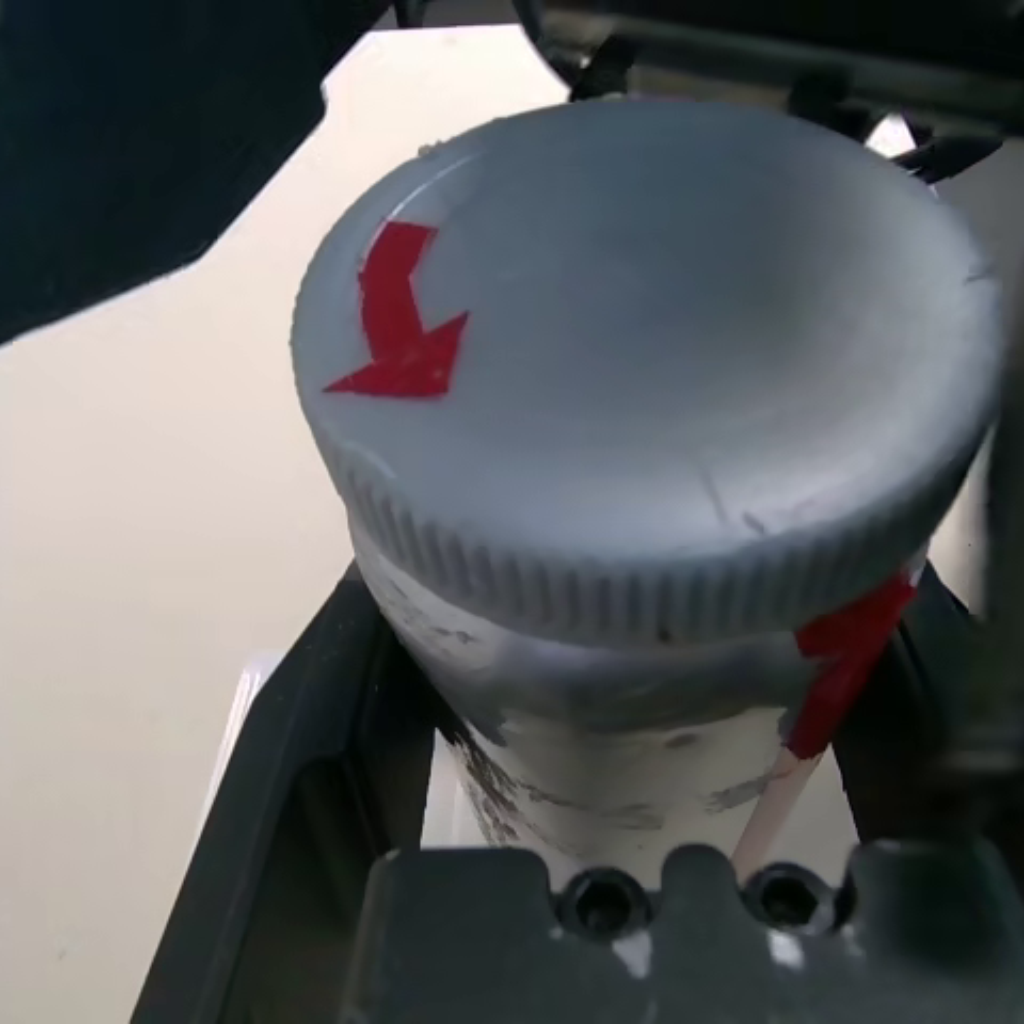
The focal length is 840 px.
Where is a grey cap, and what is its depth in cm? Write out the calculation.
Position in the image: (647, 368)
Edges: (297, 372), (997, 372)
Apparent size = 997 − 297 = 700 px
Real size ≈ 5.4 cm
Distance from the camera = focal length × real size / apparent size = 840 × 5.4 / 700 = 6.5 cm
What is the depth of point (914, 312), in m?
0.064
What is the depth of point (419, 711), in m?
0.100
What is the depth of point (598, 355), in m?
0.064
